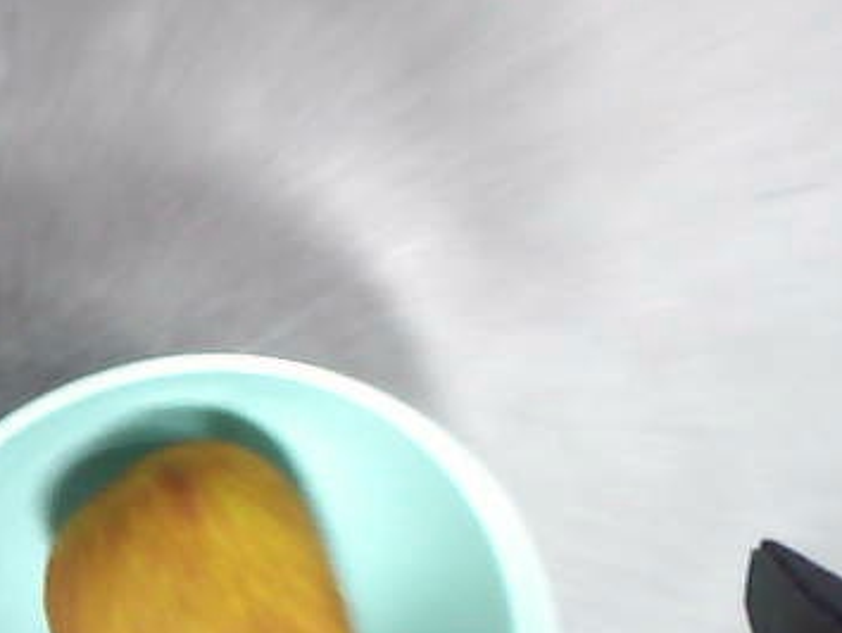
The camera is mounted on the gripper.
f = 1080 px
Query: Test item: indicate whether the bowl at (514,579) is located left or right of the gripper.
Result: right
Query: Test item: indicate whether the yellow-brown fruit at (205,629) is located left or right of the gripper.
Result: left
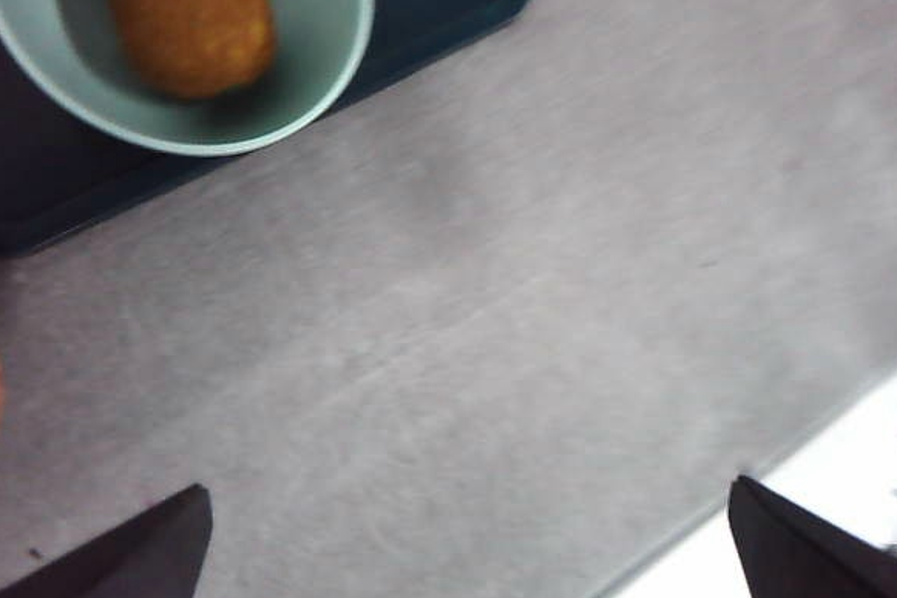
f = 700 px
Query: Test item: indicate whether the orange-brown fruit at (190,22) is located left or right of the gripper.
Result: left
